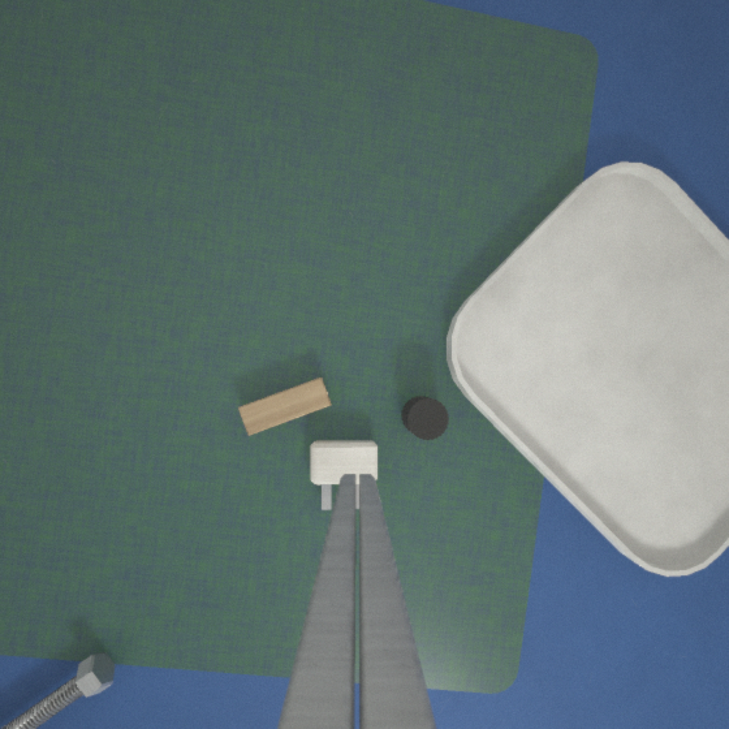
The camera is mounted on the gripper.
Tell me which way, left or right, the TCP should go for the block. Should be left.
whats the distance to the bolt from the gripper fingers
Report lengths in centimeters. 26.7 cm, roughly.
What distance is the block from the camera at in centimeters? 26.7 cm from the camera.
Please report the distance between the fingertips and the charger. Report lengths in centimeters. It's 16.9 cm.
Looking down from my wrist, is the tray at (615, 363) off to my left? No.
